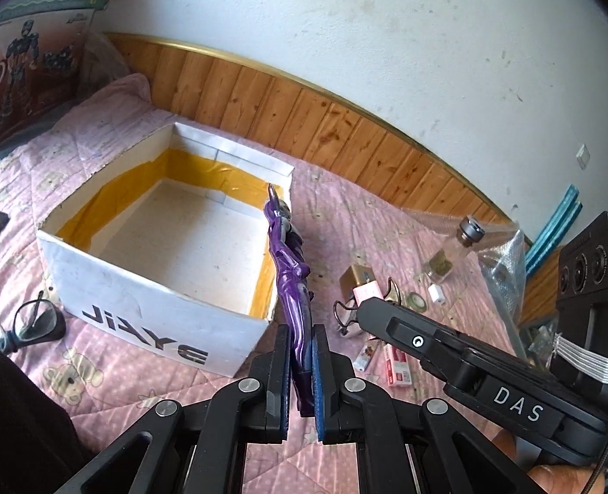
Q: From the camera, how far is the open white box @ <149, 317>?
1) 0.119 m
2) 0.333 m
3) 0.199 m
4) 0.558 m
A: 3
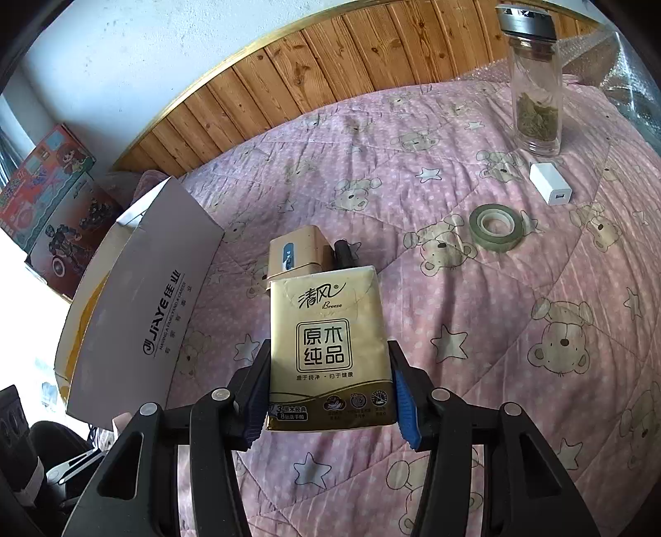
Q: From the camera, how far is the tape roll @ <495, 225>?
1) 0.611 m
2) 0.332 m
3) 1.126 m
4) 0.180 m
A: 4
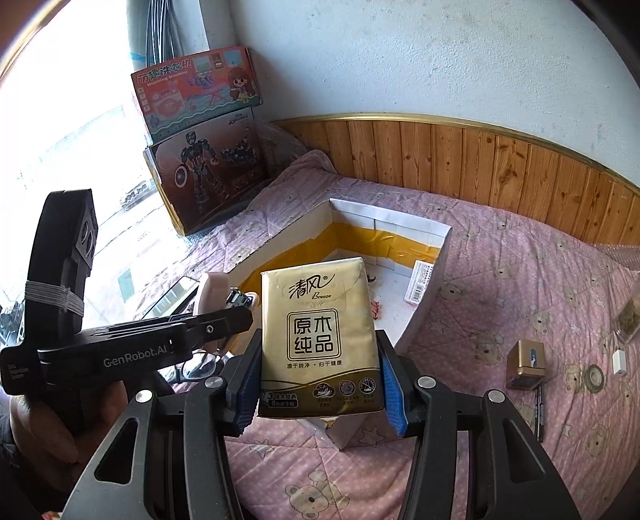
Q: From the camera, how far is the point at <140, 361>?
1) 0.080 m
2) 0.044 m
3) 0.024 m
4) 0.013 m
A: 1
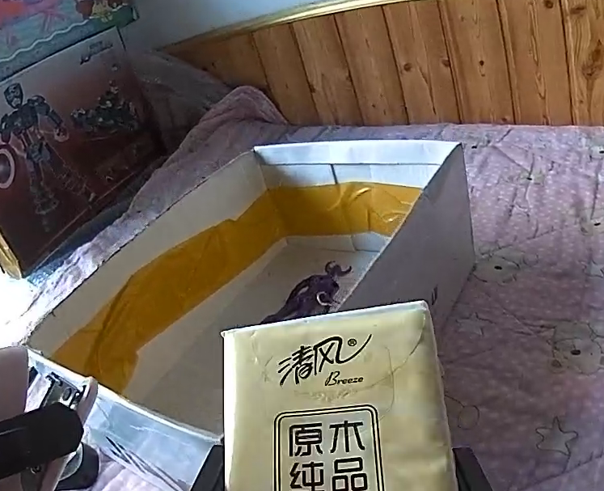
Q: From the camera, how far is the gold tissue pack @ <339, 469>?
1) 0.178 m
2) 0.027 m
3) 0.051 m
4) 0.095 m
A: 4
